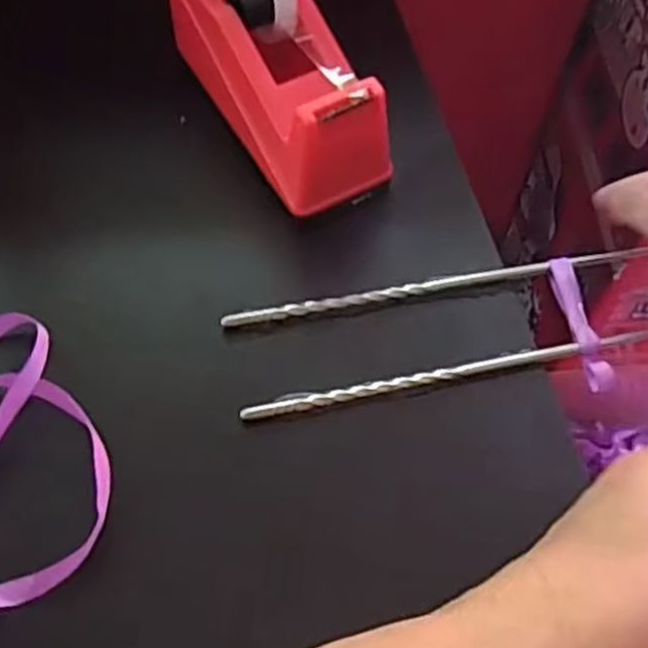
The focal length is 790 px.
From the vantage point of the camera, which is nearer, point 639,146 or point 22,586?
point 22,586

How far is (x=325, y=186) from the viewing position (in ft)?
1.31

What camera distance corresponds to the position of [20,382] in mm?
353

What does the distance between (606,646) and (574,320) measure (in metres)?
0.20

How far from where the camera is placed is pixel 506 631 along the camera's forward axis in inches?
8.58

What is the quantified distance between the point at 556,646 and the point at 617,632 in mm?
17

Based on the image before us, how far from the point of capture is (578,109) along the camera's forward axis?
67.9 centimetres

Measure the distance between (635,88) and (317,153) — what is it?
0.32 meters

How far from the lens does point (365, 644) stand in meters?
0.23

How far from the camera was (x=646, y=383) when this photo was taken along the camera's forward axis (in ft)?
2.84

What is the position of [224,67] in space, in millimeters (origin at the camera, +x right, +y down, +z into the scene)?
(-53, -135, 417)

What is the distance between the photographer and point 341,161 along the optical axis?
39.0 centimetres

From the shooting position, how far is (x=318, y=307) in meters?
0.39

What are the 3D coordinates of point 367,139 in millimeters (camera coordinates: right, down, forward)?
(21, -91, 388)

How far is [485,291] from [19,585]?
0.828ft

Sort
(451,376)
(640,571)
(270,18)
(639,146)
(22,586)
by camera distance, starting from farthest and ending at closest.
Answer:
(639,146)
(270,18)
(451,376)
(22,586)
(640,571)

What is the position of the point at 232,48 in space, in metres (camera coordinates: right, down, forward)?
(-0.047, -0.141, 0.404)

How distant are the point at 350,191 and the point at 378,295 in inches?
2.33

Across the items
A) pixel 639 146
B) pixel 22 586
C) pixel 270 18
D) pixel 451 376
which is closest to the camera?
pixel 22 586

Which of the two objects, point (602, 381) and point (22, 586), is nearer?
point (22, 586)

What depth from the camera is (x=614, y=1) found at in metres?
0.61

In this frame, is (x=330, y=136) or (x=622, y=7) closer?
(x=330, y=136)

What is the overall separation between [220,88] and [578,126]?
38.0 cm
